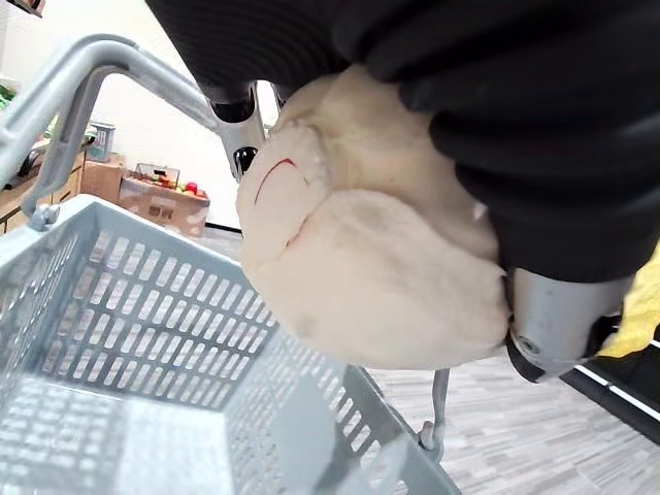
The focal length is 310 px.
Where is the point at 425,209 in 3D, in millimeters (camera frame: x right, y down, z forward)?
(19, -10, 69)

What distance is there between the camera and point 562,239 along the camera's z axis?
6.0 centimetres

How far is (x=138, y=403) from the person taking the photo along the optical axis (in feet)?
1.069

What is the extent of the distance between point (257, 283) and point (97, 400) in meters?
0.329

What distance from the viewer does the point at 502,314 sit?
0.268 ft

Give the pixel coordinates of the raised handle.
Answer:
[94,72]

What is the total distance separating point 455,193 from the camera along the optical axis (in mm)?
70

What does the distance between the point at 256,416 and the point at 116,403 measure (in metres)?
0.139

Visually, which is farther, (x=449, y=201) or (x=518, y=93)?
(x=449, y=201)

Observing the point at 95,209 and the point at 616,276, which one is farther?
the point at 95,209

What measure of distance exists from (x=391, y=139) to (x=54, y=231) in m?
0.225

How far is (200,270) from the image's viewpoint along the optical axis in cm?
32.2

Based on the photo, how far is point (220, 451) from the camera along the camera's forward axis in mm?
332

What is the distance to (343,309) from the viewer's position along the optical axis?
0.255 feet

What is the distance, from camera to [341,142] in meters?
0.070

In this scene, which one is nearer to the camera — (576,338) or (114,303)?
(576,338)

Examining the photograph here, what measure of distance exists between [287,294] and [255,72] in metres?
0.060

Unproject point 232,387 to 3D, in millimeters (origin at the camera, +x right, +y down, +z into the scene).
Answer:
(-126, 155, 372)
